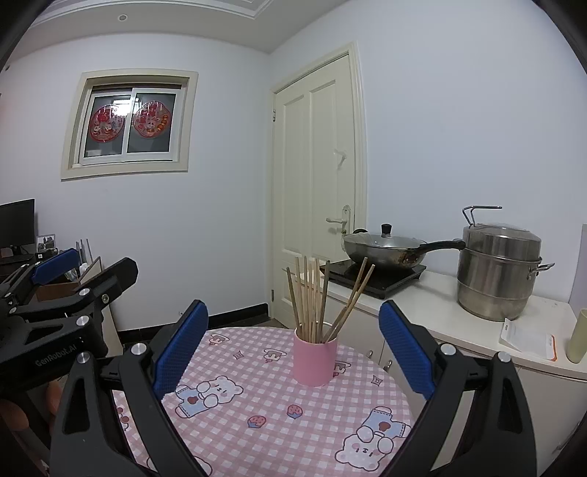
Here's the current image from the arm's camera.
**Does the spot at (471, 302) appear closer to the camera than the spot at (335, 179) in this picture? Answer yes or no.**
yes

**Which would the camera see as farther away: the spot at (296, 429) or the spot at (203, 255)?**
the spot at (203, 255)

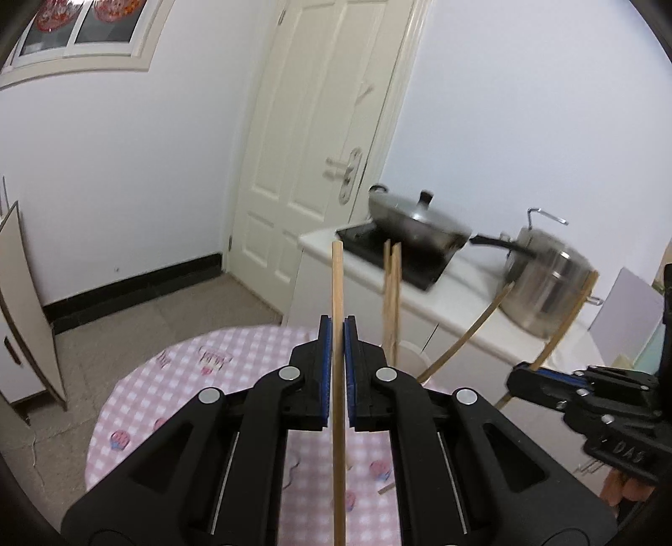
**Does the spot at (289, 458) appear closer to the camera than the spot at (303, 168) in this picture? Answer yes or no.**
yes

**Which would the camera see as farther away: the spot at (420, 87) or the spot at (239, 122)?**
the spot at (239, 122)

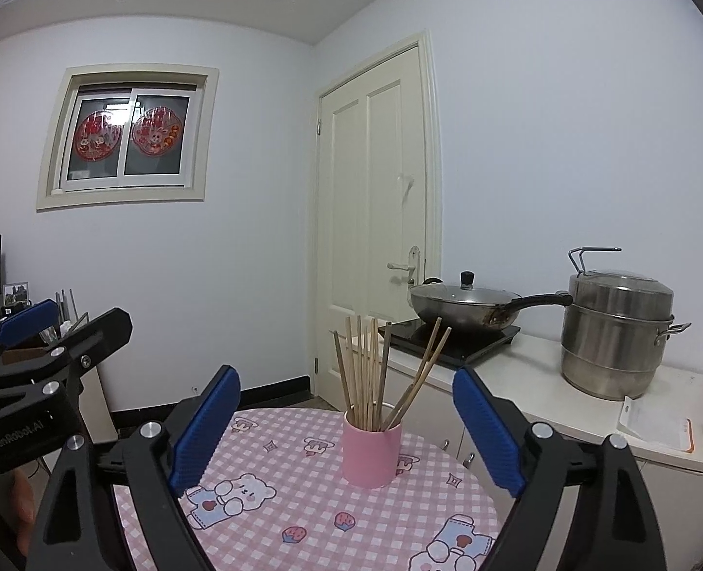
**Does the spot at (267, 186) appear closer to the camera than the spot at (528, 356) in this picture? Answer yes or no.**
no

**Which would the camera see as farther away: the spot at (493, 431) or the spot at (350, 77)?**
the spot at (350, 77)

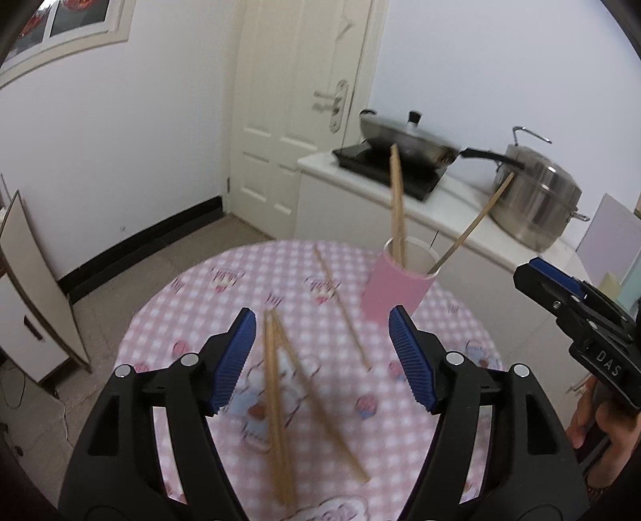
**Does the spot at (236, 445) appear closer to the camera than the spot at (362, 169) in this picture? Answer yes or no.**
yes

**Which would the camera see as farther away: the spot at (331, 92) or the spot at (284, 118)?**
the spot at (284, 118)

